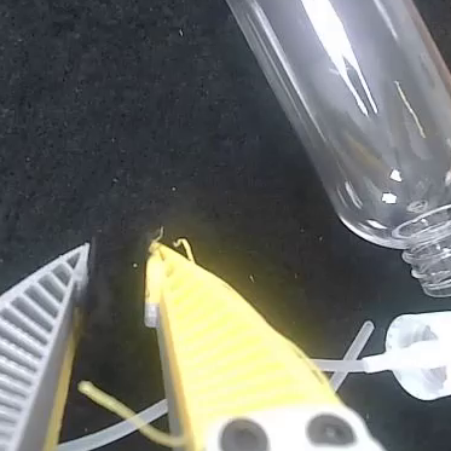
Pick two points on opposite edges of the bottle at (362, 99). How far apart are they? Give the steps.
Actual span ≈ 4.3 cm
Edges: (298, 133), (440, 58)
Span in pixels = √((440 - 298)² + (133 - 58)²) = 161 px
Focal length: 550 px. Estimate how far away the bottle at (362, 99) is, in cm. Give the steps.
Distance from the camera = focal length · actual span / span in pixels = 550 · 4.3 / 161 = 14.7 cm
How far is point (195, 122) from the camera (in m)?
0.17
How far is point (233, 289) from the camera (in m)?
0.16
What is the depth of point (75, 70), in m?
0.16
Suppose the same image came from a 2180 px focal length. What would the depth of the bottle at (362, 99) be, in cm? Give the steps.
Distance from the camera = focal length · actual span / span in pixels = 2180 · 4.3 / 161 = 58.2 cm
